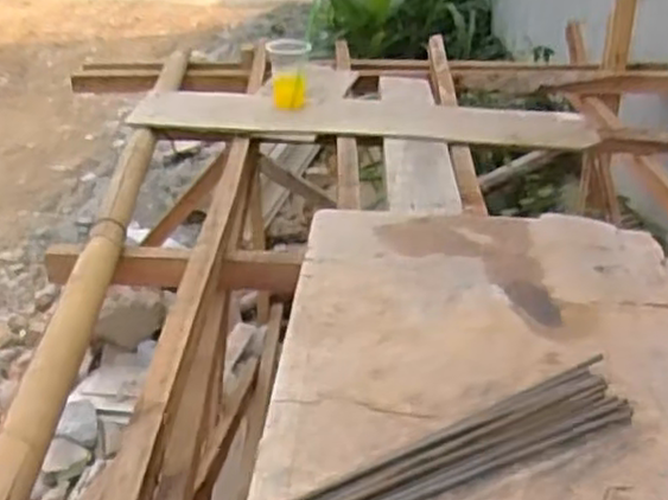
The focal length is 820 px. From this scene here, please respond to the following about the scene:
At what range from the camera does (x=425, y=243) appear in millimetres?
1160

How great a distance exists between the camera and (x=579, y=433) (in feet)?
2.57

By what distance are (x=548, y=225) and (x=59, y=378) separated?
2.331 feet

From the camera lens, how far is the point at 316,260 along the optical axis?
3.573 feet

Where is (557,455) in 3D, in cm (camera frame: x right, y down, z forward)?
(20.5, 18.9, 75.4)

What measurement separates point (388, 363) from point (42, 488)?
55.64 inches

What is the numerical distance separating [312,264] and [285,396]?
11.20 inches

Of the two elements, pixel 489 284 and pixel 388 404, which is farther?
pixel 489 284

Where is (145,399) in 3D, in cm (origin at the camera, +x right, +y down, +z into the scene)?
(-19.6, 15.6, 84.3)

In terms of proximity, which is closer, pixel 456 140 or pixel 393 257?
pixel 393 257

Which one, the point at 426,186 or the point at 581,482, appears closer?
the point at 581,482

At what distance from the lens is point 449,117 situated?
1.73 metres

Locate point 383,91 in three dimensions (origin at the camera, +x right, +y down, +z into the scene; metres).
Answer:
(0.115, -0.366, 1.916)

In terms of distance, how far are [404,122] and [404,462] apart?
42.57 inches

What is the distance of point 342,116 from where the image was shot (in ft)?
5.62

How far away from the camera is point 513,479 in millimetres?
724

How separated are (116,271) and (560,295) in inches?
24.85

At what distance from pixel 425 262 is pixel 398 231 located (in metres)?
0.10

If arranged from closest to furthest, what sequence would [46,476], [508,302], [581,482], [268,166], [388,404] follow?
[581,482] < [388,404] < [508,302] < [46,476] < [268,166]

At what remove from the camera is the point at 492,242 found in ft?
3.81

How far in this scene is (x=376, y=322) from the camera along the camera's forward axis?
0.95 meters

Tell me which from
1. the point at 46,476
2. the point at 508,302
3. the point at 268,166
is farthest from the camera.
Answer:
the point at 268,166

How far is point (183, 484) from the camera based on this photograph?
89.3 cm
